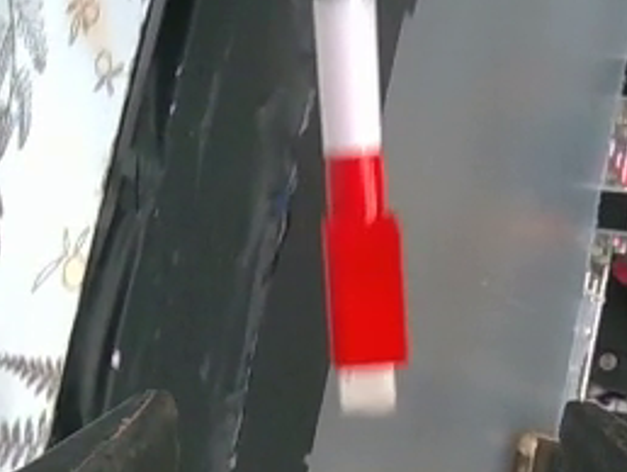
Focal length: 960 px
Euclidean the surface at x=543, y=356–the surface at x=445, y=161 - 0.240 meters
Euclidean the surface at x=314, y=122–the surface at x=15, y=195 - 0.135 meters
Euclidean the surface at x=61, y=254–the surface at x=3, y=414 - 0.041 meters
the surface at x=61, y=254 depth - 0.238 meters
